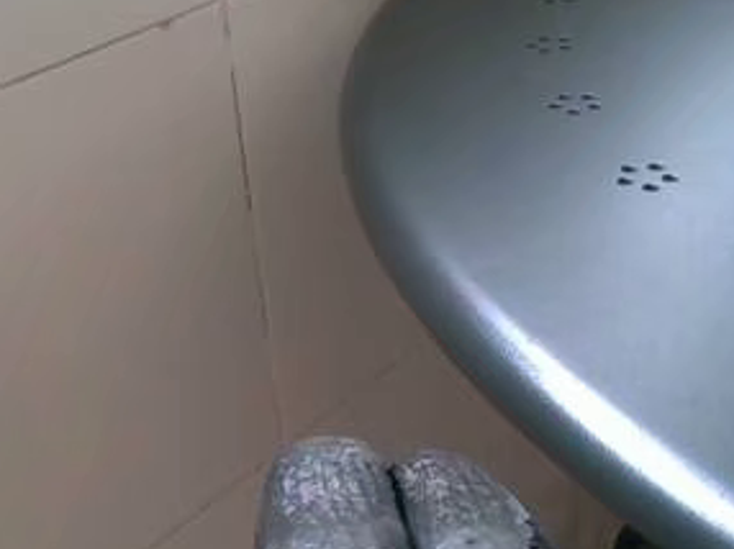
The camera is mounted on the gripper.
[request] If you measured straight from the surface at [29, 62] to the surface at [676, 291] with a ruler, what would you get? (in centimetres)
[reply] roughly 24.6 centimeters
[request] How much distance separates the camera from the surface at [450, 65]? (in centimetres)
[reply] roughly 38.6 centimeters
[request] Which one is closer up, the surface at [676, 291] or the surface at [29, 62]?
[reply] the surface at [676, 291]
